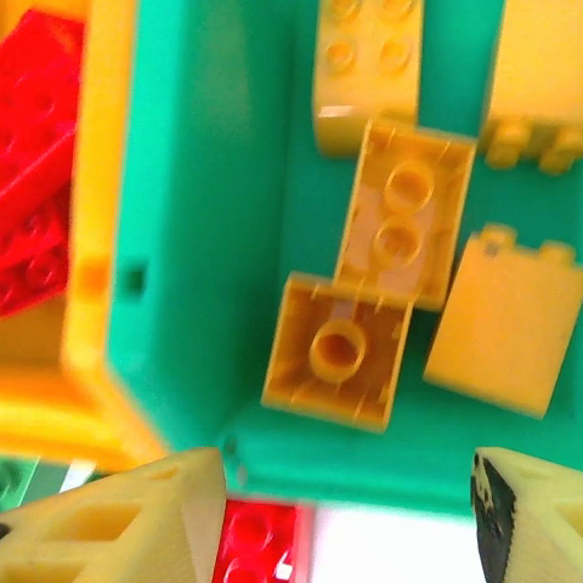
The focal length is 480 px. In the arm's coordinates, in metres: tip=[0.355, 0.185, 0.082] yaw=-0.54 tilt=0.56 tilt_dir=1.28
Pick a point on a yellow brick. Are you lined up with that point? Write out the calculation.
Yellow brick: at (367, 54)
Going straight down, the gripper lands at: (361, 445)
Error right in the image ≈ 0.001 m
Error up in the image ≈ 0.111 m
Image right, in the arm's axes = (cos(yaw), sin(yaw)) = (cos(-0.54), sin(-0.54)) = (0.858, -0.514)
Image up, in the arm's axes = (-sin(yaw), cos(yaw)) = (0.514, 0.858)
Move = error right · image right + error up · image up = 0.001 · (0.858, -0.514) + 0.111 · (0.514, 0.858) = (0.058, 0.095) m
Target = tip + move = (0.355, 0.185) + (0.058, 0.095) = (0.413, 0.280) m
Distance to move = √(0.058² + 0.095²) = 0.111 m
Lined up (within 0.02 m)? 0.111 ≥ 0.02, so no
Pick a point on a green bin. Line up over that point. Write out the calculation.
Green bin: at (232, 203)
Going straight down, the gripper lands at: (361, 445)
Error right in the image ≈ -0.031 m
Error up in the image ≈ 0.060 m
Image right, in the arm's axes = (cos(yaw), sin(yaw)) = (cos(-0.54), sin(-0.54)) = (0.858, -0.514)
Image up, in the arm's axes = (-sin(yaw), cos(yaw)) = (0.514, 0.858)
Move = error right · image right + error up · image up = -0.031 · (0.858, -0.514) + 0.060 · (0.514, 0.858) = (0.004, 0.067) m
Target = tip + move = (0.355, 0.185) + (0.004, 0.067) = (0.359, 0.252) m
Distance to move = √(0.004² + 0.067²) = 0.067 m
Lined up already (within 0.02 m)? 0.067 ≥ 0.02, so no
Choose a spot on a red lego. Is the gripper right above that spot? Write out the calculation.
Red lego: at (17, 102)
Going straight down, the gripper lands at: (361, 445)
Error right in the image ≈ -0.097 m
Error up in the image ≈ 0.094 m
Image right, in the arm's axes = (cos(yaw), sin(yaw)) = (cos(-0.54), sin(-0.54)) = (0.858, -0.514)
Image up, in the arm's axes = (-sin(yaw), cos(yaw)) = (0.514, 0.858)
Move = error right · image right + error up · image up = -0.097 · (0.858, -0.514) + 0.094 · (0.514, 0.858) = (-0.035, 0.131) m
Target = tip + move = (0.355, 0.185) + (-0.035, 0.131) = (0.320, 0.316) m
Distance to move = √((-0.035)² + 0.131²) = 0.136 m
Lined up (within 0.02 m)? 0.136 ≥ 0.02, so no
